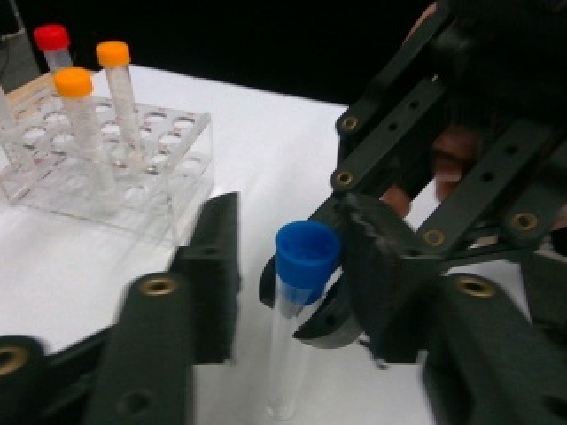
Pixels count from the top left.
Query: Does the blue cap at (307, 243) measure less than 33 millimeters from side to side? Return JSON.
Result: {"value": true}
Query: Can you estimate how long the blue cap at (307, 243) is, in mm? A rough figure will do. Return JSON.
Result: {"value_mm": 23}
